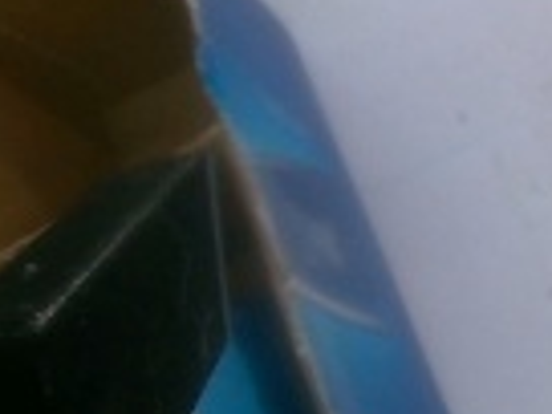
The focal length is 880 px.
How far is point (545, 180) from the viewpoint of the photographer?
0.37 metres

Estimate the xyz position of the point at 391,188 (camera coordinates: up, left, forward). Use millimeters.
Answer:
(8, -52, 391)

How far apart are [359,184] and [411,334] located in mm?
71

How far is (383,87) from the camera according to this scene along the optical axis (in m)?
0.40

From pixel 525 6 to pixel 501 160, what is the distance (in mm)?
72

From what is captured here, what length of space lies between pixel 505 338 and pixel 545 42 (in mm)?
132

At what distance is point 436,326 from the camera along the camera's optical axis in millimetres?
377

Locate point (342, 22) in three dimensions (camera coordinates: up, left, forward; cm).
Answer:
(8.5, -3.2, 40.8)

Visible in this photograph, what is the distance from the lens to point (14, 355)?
72mm

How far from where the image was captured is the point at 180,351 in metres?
0.10

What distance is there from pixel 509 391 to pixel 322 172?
0.408 ft

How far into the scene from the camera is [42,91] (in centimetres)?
38.2

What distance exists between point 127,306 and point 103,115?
35.0cm

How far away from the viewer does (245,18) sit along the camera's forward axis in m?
0.32

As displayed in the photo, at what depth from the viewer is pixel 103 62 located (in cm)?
39.0

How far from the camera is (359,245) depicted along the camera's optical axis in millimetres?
348

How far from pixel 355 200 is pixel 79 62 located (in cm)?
12.6

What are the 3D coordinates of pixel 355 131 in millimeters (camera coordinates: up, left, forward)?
(34, -36, 399)
